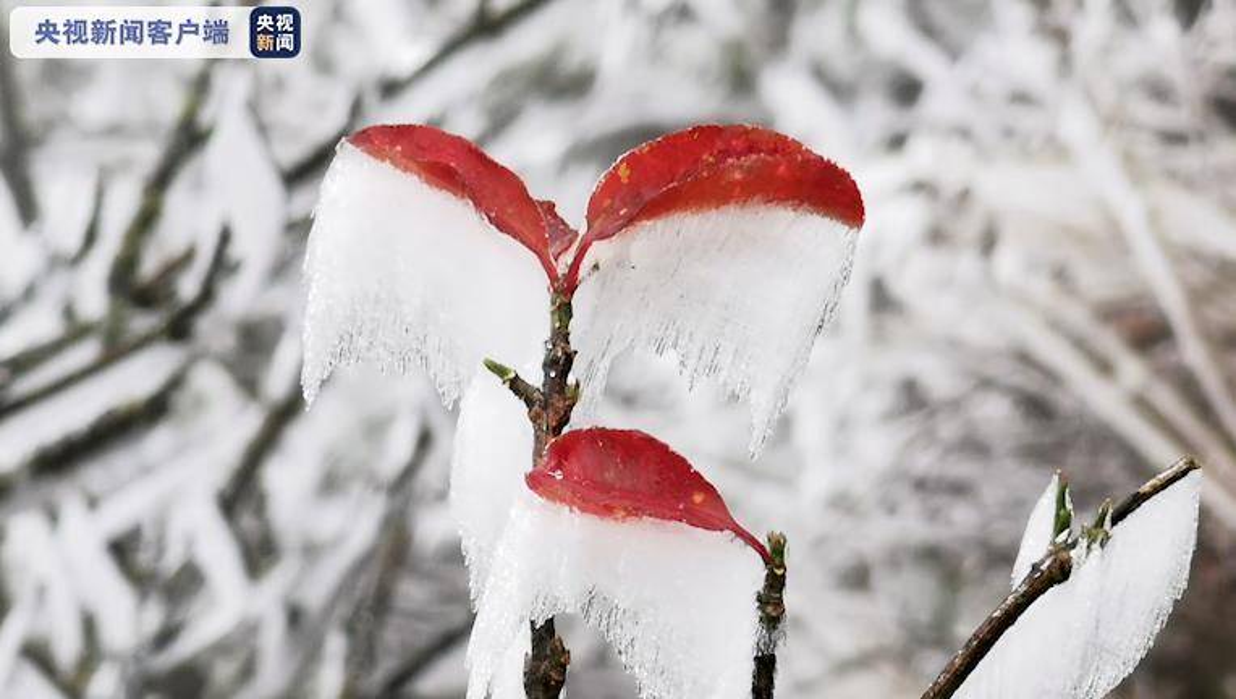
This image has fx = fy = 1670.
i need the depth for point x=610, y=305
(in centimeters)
Roughly 24.5 centimeters

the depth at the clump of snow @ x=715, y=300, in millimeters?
Roughly 243 millimeters

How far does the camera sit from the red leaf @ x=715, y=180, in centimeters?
Roughly 23.1 centimeters

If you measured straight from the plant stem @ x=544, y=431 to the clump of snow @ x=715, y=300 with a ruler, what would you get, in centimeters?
Roughly 3.2 centimeters

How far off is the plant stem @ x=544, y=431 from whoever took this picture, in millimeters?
Roughly 248 millimeters

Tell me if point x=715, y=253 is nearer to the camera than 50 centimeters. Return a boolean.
True

